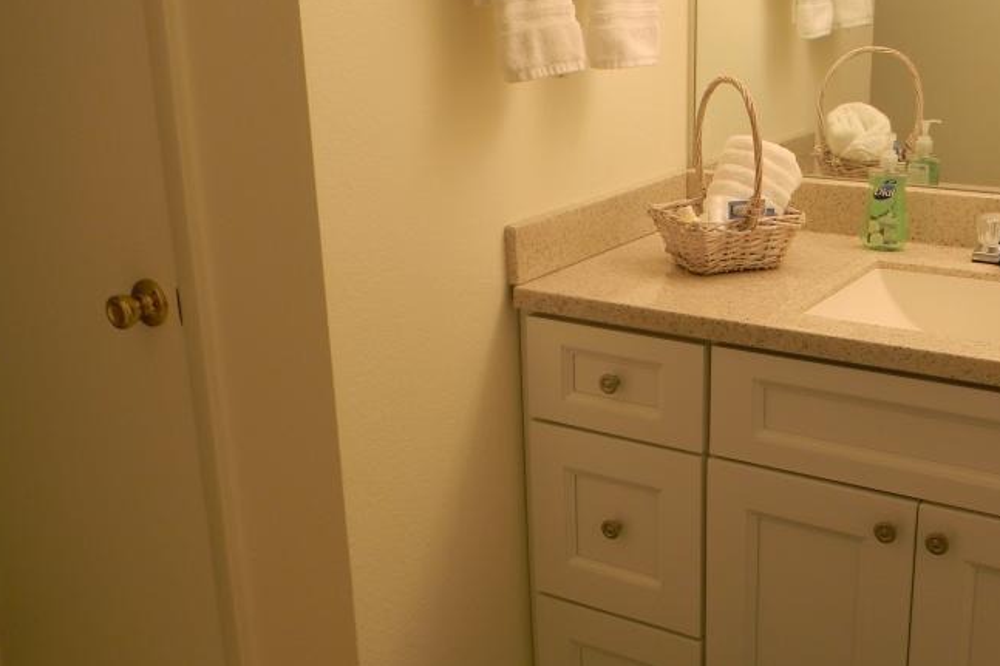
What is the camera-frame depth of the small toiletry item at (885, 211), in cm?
204.3
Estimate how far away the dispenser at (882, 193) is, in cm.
204.3
